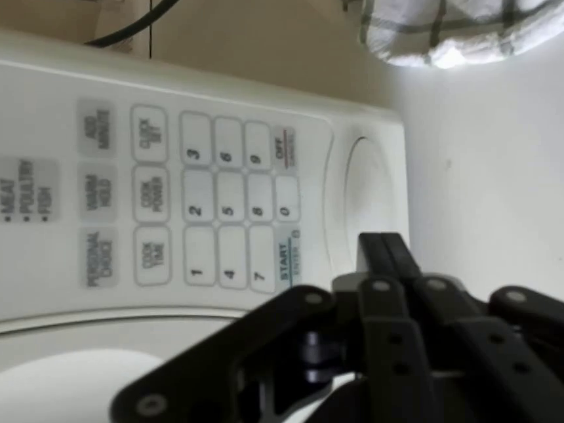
What is the distance between the camera and the control strip at pixel (63, 252), in m? Leave out the unit. Answer: 0.135
In this picture, how far from the camera is the large rounded button at pixel (370, 181), in m? Leave out the unit. Answer: 0.209
What margin of depth does point (266, 77) have over point (194, 349), in m? Leave out the unit. Answer: 0.258
Now find how far the large rounded button at pixel (370, 181) is from the control strip at pixel (63, 252). Use m. Leave out the unit. Answer: 0.126
Kindly provide the distance between point (140, 165) and point (266, 77). Use m. Leave out the unit. Answer: 0.229
Which is closest to the camera between point (382, 265) and point (282, 44)? Answer: point (382, 265)
I want to know how far point (550, 29) is from the camera. Use m. Leave out the unit. Answer: 0.184
